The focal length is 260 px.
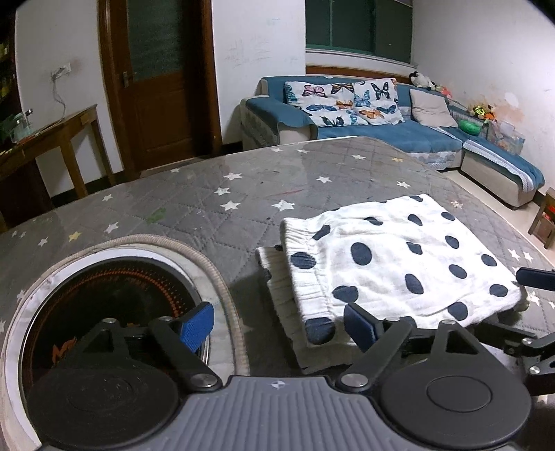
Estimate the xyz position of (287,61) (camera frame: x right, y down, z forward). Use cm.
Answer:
(7.4, -152.5, 175.3)

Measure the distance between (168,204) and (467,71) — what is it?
350.5 centimetres

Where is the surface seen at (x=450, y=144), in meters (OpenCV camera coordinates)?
(1.528, -0.891, 1.793)

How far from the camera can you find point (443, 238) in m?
0.243

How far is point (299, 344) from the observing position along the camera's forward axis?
16.2 cm

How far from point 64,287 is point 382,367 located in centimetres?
33.6

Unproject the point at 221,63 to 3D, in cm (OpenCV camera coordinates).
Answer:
(-44.4, -140.1, 159.5)

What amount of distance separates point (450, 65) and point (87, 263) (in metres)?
3.757

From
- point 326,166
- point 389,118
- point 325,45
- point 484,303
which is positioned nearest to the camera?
point 484,303

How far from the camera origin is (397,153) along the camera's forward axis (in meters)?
0.503

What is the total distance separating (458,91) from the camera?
2.165m

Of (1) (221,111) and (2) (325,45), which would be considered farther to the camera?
(2) (325,45)

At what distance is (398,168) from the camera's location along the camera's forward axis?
43.6 centimetres

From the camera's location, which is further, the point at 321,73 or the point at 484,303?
the point at 321,73

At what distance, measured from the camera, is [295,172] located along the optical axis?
414mm

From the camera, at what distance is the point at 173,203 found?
354 mm

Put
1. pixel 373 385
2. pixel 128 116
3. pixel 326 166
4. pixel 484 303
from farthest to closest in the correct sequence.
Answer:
pixel 128 116 > pixel 326 166 > pixel 484 303 > pixel 373 385

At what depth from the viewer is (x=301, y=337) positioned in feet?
0.534

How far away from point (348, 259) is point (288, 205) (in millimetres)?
157

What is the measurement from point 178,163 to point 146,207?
1988 millimetres

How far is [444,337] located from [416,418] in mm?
44

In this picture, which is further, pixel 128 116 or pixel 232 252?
pixel 128 116

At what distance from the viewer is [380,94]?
6.352ft
